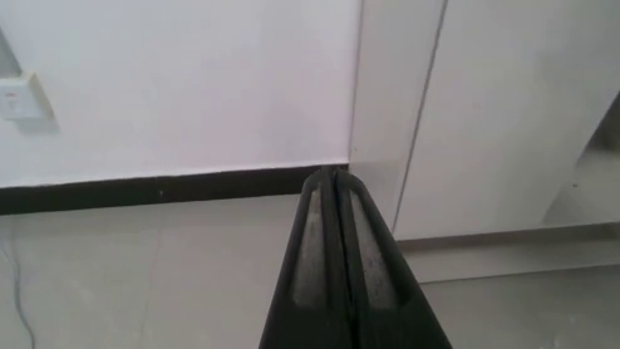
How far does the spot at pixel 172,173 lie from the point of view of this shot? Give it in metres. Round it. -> 0.89 metres.
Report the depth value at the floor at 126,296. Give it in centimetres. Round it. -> 76 centimetres.
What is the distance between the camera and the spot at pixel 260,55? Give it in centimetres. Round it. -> 76 centimetres.
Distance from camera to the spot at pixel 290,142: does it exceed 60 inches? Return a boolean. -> False
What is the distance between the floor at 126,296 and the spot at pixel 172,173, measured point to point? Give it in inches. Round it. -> 11 inches.
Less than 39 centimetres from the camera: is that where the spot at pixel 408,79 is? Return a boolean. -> False
